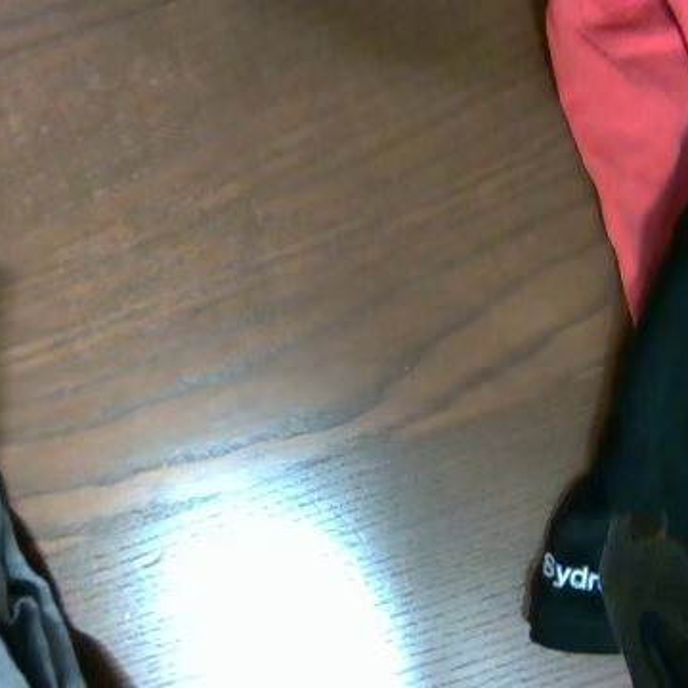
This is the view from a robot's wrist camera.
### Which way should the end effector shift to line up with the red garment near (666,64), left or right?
Right, as far as I can tell.

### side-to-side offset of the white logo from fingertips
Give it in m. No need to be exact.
0.12 meters right to line up with the white logo.

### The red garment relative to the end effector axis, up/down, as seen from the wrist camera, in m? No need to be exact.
Jog 0.07 meters up.

